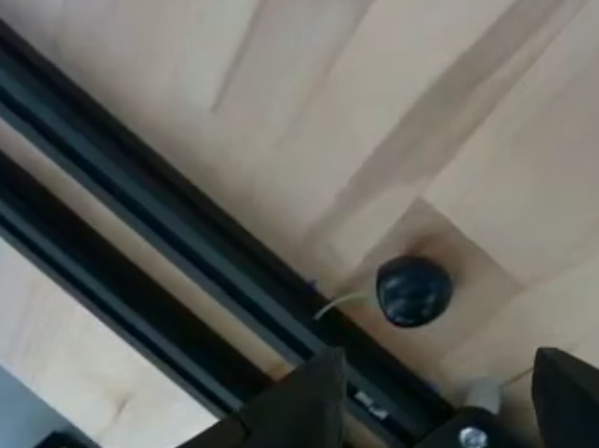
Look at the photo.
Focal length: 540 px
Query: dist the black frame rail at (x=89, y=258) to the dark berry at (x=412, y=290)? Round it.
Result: 5 in
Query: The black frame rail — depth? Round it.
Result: 7 in
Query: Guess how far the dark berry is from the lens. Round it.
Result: 6 in
